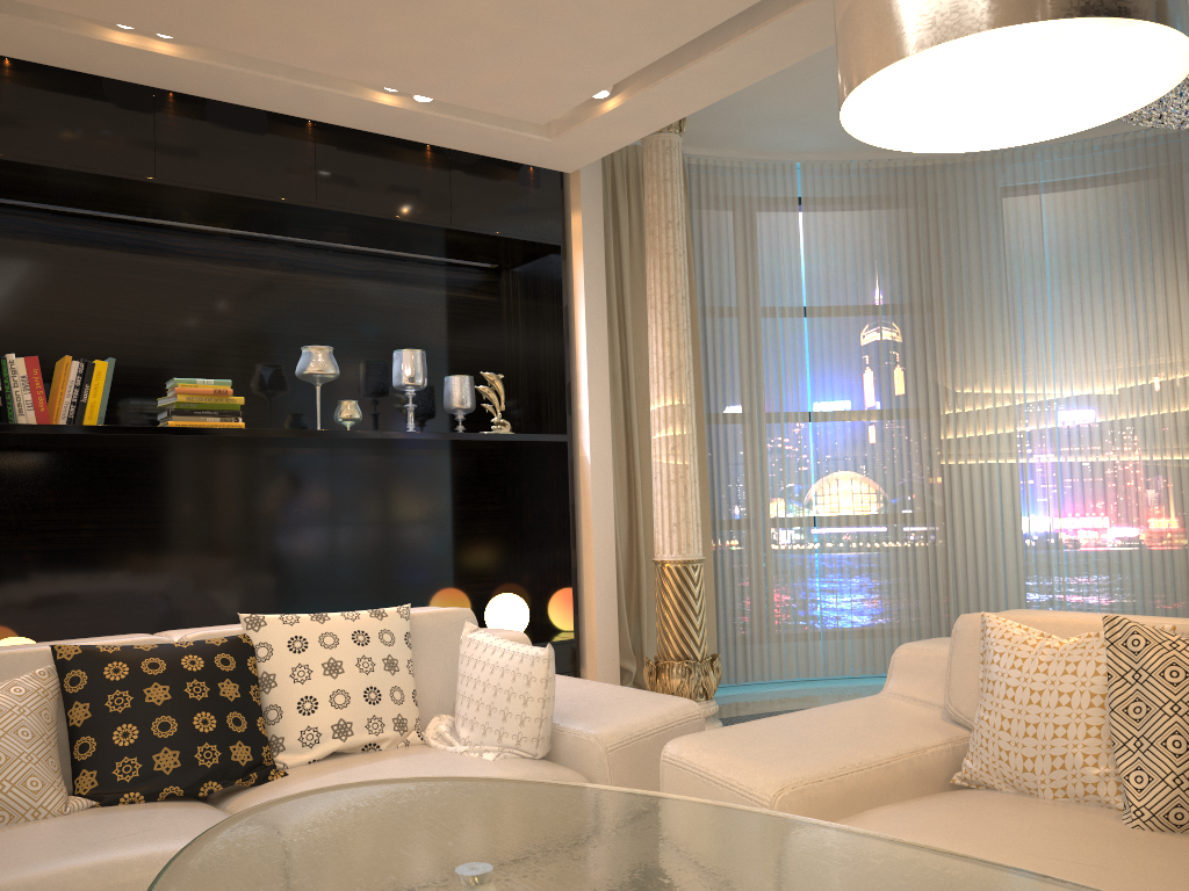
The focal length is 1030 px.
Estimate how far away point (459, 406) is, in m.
4.891
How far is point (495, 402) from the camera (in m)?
4.736
